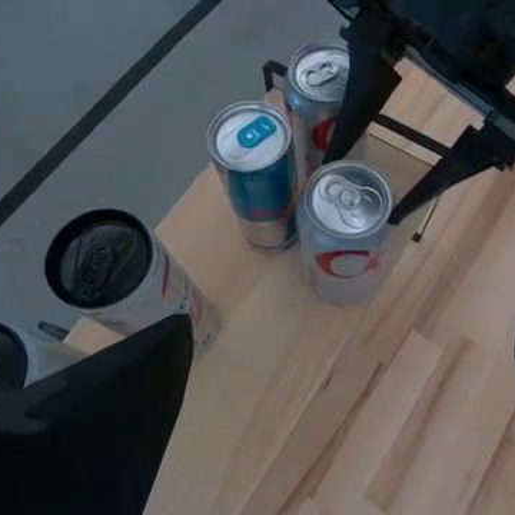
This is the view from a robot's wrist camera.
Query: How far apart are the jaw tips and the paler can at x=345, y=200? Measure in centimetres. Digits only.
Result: 19.4
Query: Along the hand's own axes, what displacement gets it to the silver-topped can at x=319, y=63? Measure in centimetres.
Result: left by 1.5; up by 7.5; forward by 24.9
